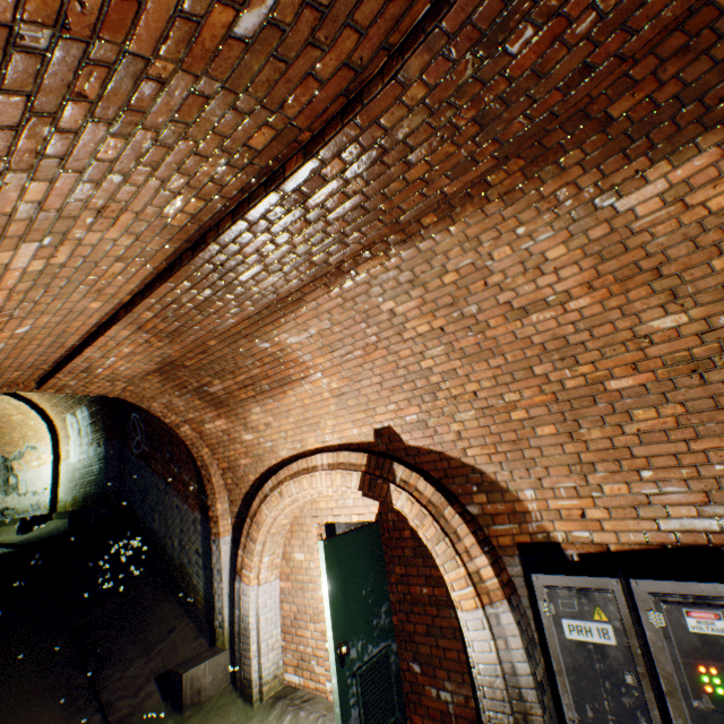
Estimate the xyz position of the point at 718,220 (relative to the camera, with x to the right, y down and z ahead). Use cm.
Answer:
(208, -83, 211)

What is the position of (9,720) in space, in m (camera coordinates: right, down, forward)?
(-4.54, 4.61, 4.66)

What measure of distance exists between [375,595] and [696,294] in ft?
13.4

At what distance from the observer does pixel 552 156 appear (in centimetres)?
207

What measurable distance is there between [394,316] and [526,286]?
1132 millimetres

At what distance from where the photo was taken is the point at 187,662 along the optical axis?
5.24 meters

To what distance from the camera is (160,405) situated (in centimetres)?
572

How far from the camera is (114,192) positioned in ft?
5.70

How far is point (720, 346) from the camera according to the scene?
7.98ft

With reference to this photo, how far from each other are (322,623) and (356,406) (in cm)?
306

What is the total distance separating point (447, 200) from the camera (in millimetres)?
2367

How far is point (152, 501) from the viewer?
7992mm

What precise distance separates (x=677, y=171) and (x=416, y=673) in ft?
16.6

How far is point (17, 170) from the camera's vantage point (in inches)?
51.6

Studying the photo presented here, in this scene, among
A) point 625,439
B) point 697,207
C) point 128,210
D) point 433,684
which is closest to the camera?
point 128,210

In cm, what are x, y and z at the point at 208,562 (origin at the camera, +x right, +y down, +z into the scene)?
(-271, 355, 640)

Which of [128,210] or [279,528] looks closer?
[128,210]

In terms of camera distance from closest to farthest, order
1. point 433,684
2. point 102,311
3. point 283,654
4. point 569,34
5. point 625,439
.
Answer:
point 569,34 < point 625,439 < point 102,311 < point 433,684 < point 283,654

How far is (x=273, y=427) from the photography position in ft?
16.8

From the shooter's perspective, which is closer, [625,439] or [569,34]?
[569,34]

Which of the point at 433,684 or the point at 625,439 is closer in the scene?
the point at 625,439

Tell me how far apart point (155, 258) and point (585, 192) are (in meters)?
2.84

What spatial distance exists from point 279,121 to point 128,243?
128cm
